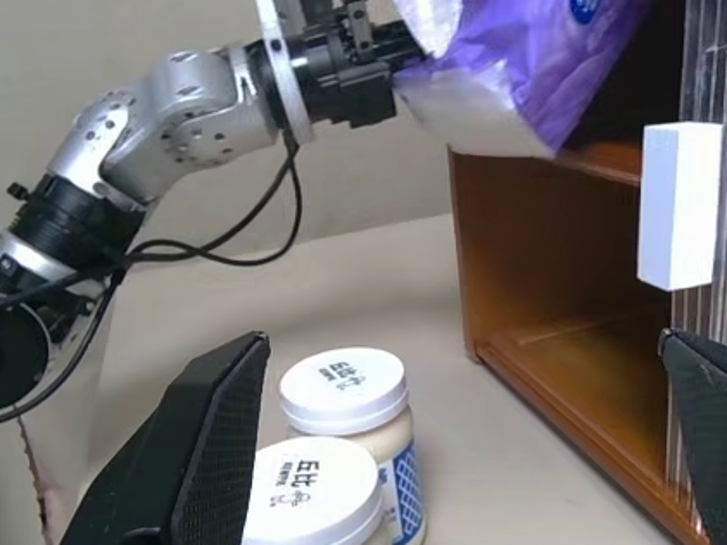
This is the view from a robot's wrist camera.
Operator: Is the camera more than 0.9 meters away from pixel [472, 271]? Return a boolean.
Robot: false
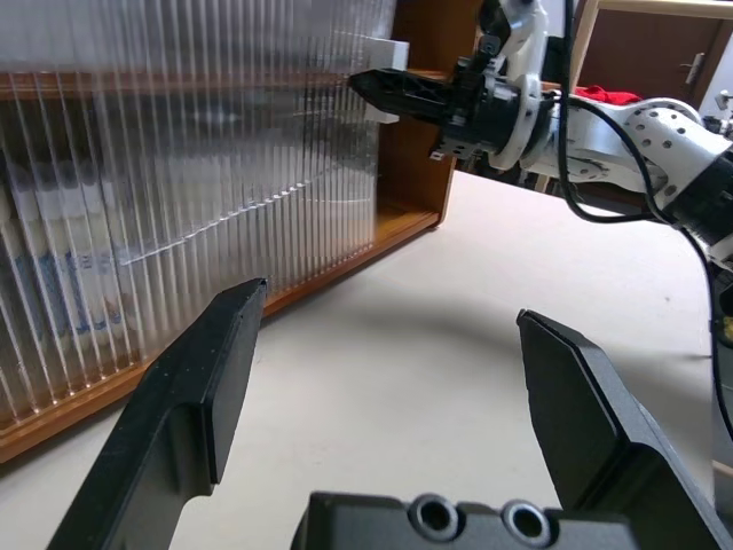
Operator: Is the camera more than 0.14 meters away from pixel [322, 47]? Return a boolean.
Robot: true
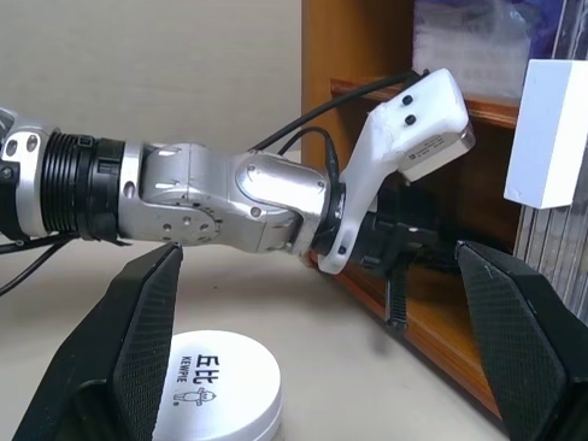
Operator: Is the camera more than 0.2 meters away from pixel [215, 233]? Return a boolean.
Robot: true
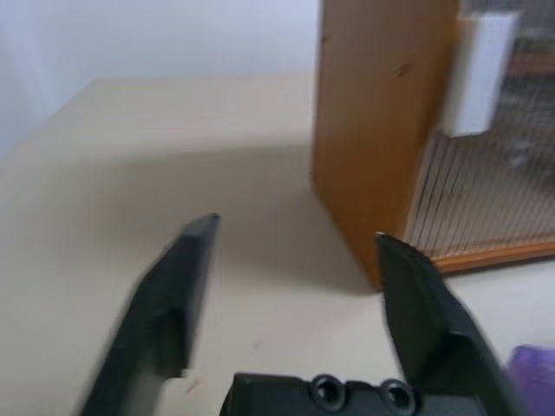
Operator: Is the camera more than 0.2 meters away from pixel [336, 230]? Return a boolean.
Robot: true
